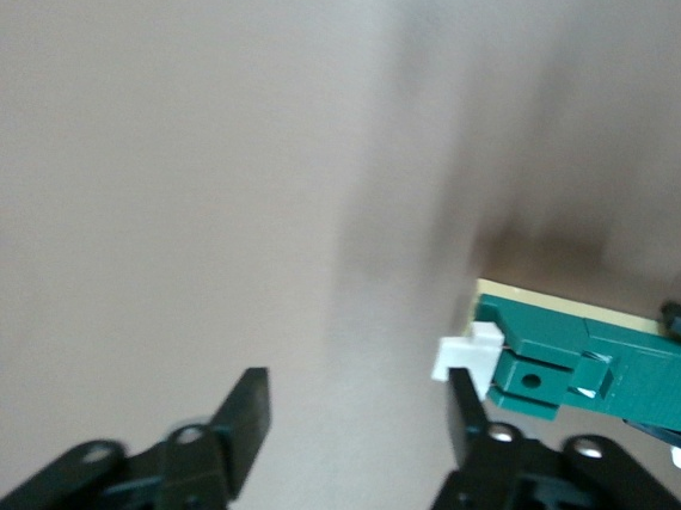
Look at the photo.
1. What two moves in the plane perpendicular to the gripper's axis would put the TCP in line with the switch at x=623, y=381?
12.4 cm right, 2.1 cm down.
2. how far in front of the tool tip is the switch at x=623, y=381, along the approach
About 5.1 cm.
